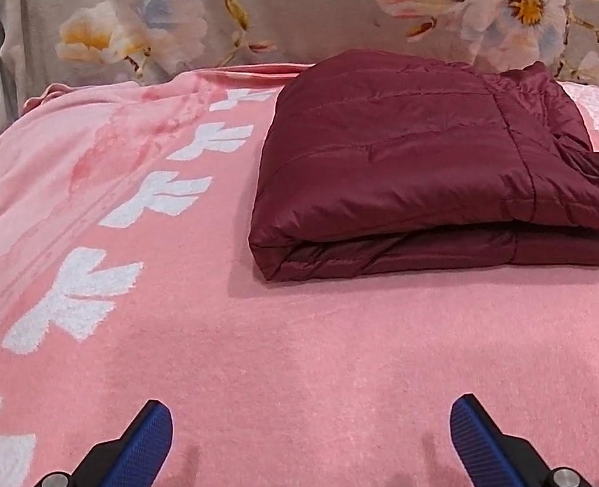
- Point to a pink blanket, then give the depth in mm. Write skip for anything that's not in the picture.
- [309, 362], 173 millimetres
- Locate a maroon quilted jacket with one point. Write skip for anything that's not in the picture.
- [436, 178]
- what is distance of the point at [417, 426] to the camera
(in mm)
- The depth is 136 millimetres.
